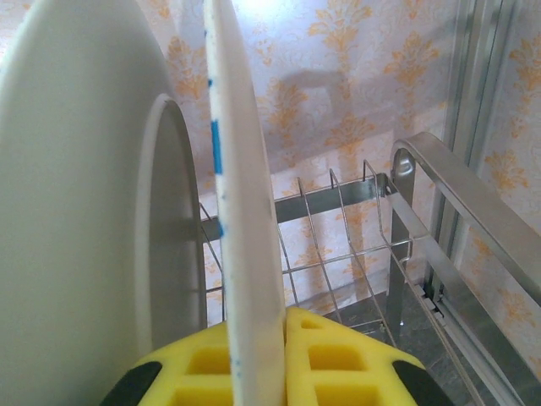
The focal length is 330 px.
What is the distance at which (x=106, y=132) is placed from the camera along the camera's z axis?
0.082 metres

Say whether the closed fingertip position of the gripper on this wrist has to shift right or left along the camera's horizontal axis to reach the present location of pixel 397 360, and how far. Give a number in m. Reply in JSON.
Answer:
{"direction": "right", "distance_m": 0.024}

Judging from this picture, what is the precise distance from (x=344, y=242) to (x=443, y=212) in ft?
0.475

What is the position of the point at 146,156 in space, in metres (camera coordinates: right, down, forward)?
(-0.039, -0.014, 0.102)

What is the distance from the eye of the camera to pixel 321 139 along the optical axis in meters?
0.368

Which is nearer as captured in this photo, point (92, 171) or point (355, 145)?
point (92, 171)

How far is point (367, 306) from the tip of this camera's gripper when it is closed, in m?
0.523

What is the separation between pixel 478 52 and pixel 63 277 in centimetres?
37.9

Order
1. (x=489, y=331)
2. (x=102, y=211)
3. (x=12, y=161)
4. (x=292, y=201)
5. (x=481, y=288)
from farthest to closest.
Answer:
1. (x=481, y=288)
2. (x=292, y=201)
3. (x=489, y=331)
4. (x=102, y=211)
5. (x=12, y=161)

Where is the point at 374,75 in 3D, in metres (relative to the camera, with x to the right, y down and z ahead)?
(0.102, -0.127, 0.336)

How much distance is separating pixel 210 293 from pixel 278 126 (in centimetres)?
27.1

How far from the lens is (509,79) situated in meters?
0.325

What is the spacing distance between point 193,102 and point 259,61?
7.1cm

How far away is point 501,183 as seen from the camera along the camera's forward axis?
15.11 inches

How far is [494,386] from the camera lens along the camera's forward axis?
46.9cm

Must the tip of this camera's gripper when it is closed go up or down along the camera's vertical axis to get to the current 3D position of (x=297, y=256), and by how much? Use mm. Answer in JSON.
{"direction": "down", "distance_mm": 47}

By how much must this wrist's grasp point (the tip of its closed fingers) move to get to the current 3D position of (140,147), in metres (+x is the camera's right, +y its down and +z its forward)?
(-0.041, -0.051, 0.008)

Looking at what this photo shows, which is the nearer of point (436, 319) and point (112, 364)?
point (112, 364)

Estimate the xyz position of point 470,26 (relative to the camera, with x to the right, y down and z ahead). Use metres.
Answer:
(0.186, -0.164, 0.310)

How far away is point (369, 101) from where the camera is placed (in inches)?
13.92

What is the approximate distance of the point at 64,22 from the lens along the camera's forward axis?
0.072 m

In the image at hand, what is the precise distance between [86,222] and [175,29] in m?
0.247

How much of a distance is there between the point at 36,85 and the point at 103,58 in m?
0.030

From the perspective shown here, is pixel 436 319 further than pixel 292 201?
Yes

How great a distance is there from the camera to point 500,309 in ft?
1.552

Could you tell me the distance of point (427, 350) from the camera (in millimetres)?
509

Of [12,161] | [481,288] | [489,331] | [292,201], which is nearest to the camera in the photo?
[12,161]
